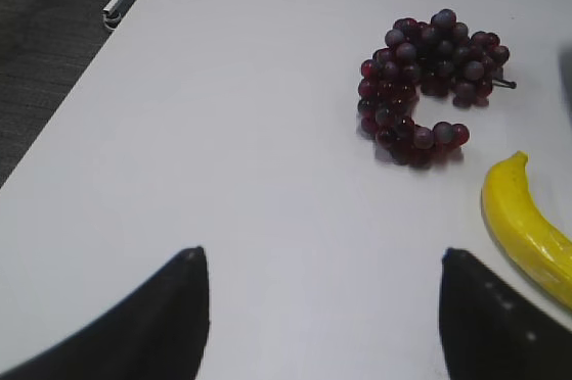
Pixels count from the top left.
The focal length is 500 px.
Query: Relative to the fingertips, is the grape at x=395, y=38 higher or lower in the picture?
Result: higher
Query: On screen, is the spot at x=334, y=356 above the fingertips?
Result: no
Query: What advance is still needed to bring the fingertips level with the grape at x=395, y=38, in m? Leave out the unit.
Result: 0.389
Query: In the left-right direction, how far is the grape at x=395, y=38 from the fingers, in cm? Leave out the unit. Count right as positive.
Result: +7.2
